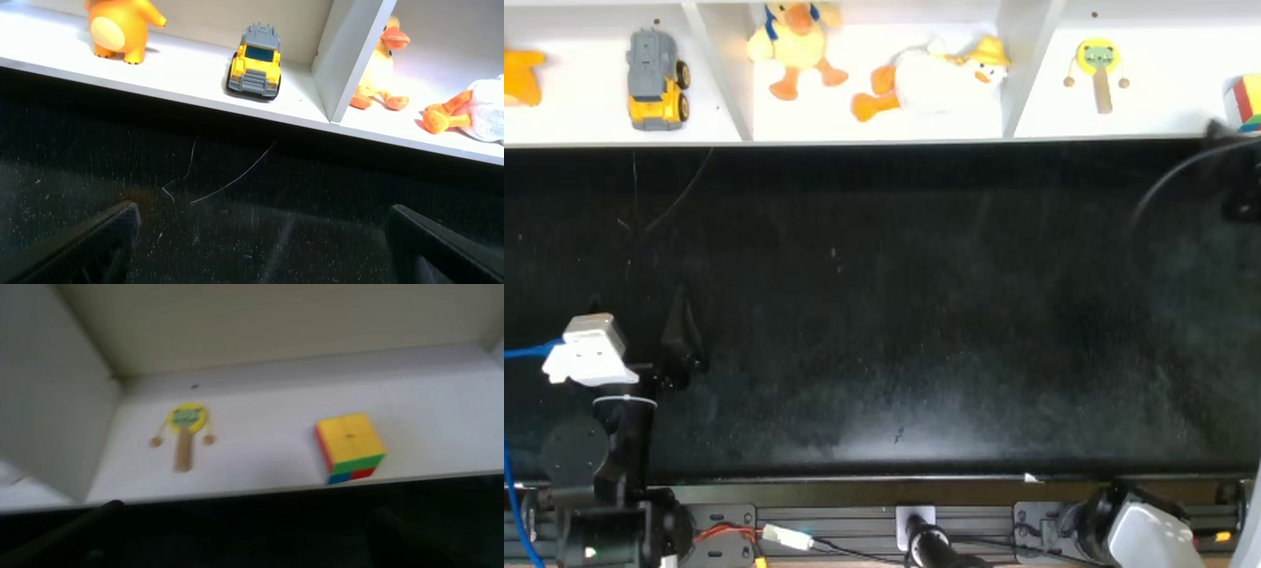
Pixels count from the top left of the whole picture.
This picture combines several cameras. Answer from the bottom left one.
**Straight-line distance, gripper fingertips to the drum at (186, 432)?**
About 9.3 in.

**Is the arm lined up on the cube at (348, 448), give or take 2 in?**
No.

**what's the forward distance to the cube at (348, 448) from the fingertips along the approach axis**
About 5.1 in.

